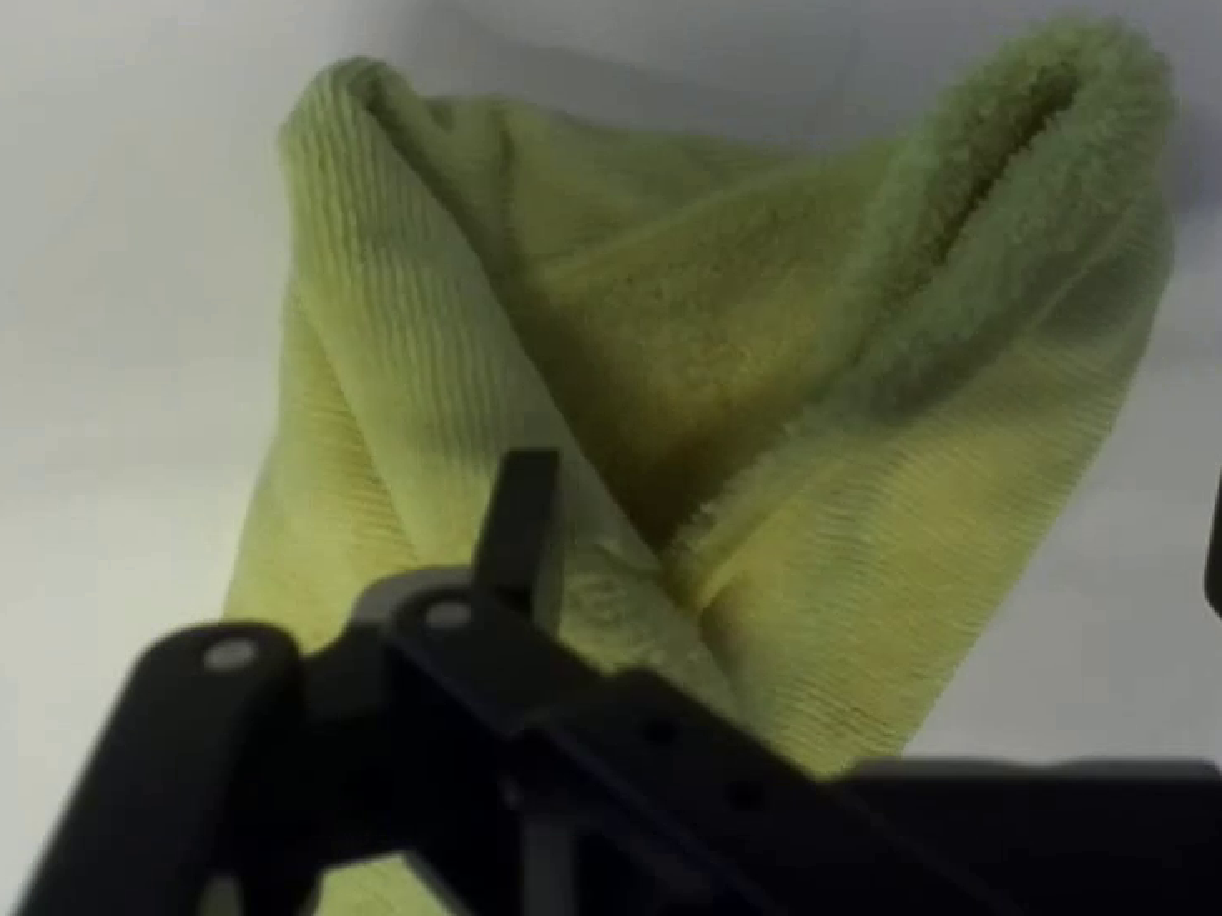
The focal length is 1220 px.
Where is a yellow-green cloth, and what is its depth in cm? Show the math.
Location: (808, 339)
Edge pixels: (285, 321), (1114, 413)
Size in the image = √((1114 - 285)² + (413 - 321)²) = 834 px
True size ≈ 13.2 cm
Depth = focal length · true size / size in the image = 1220 · 13.2 / 834 = 19.3 cm
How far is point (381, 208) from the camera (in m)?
0.180
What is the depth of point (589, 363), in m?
0.195
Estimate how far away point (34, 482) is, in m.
0.235
